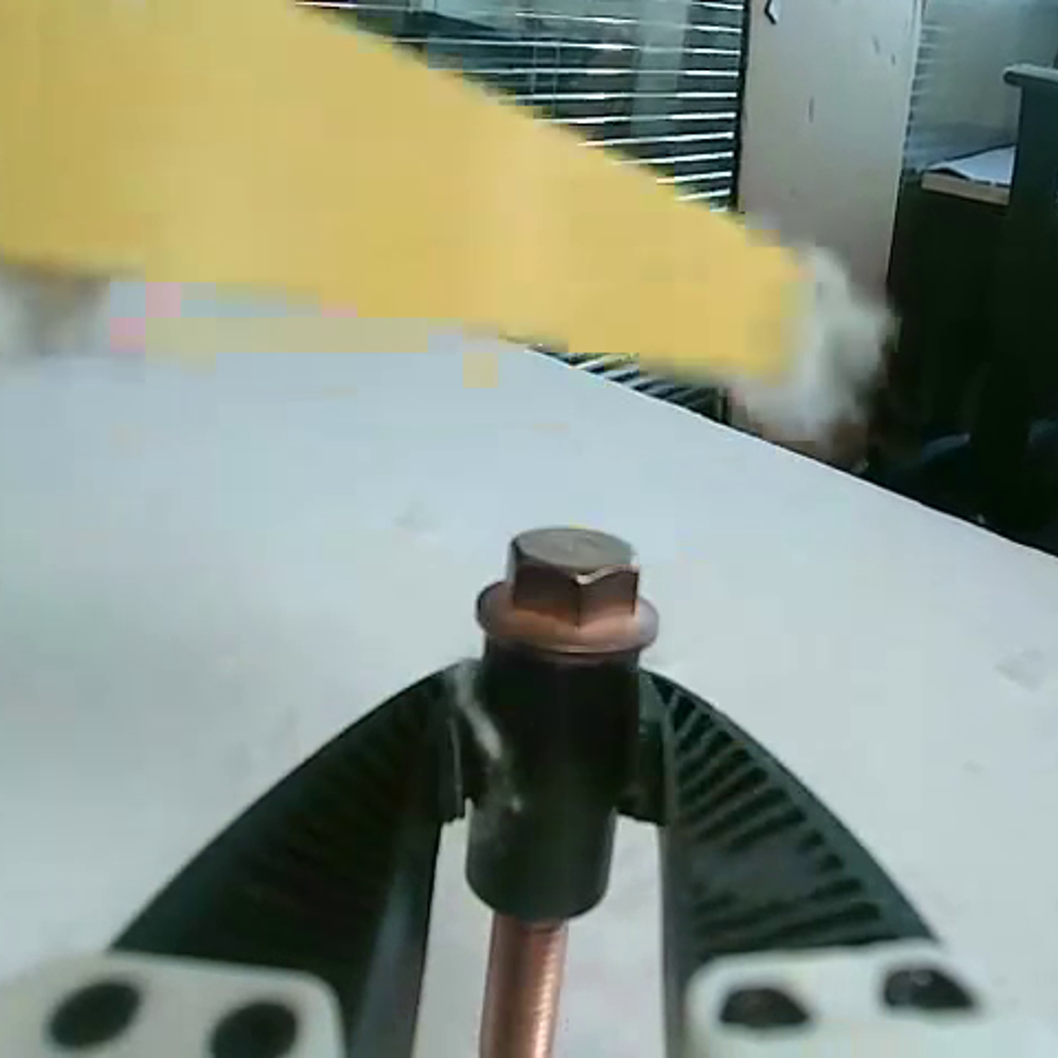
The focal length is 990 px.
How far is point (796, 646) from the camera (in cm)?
36.9
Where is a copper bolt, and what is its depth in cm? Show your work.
Pixel: (516, 1015)
Endpoints: (485, 985), (558, 993)
Size in the image = sqrt((558 - 485)**2 + (993 - 985)**2) = 73 px
Physical size ~ 1.0 cm
Distance from the camera = focal length * physical size / size in the image = 990 * 1.0 / 73 = 13.6 cm
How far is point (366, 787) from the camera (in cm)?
10.9
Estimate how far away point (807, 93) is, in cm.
112.6
